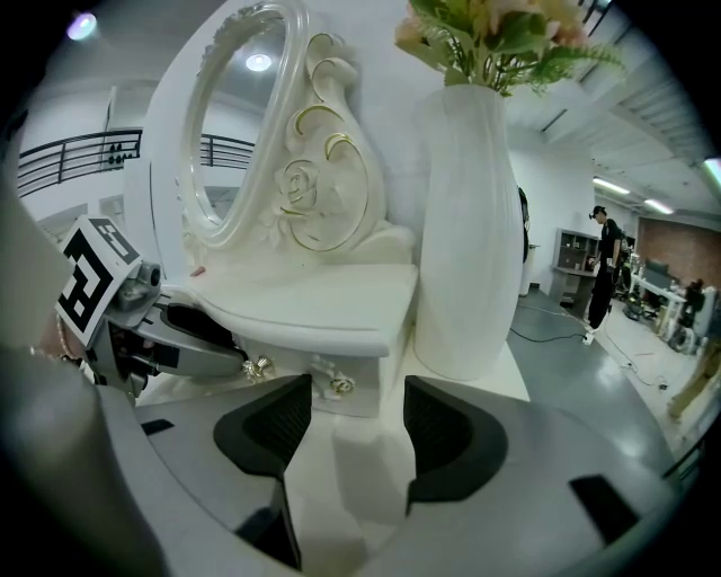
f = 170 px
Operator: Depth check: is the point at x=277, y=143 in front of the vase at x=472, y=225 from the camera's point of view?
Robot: No
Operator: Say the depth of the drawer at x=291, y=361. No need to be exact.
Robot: Approximately 103 millimetres
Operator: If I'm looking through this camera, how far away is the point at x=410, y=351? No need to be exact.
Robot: Approximately 180 millimetres
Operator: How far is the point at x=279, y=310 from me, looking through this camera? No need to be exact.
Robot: Approximately 94 millimetres
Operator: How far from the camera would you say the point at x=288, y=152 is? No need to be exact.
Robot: Approximately 174 millimetres
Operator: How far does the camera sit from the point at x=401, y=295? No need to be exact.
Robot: Approximately 106 millimetres
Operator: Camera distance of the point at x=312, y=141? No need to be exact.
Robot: Approximately 158 millimetres
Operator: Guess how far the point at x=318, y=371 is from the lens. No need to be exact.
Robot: Approximately 97 millimetres
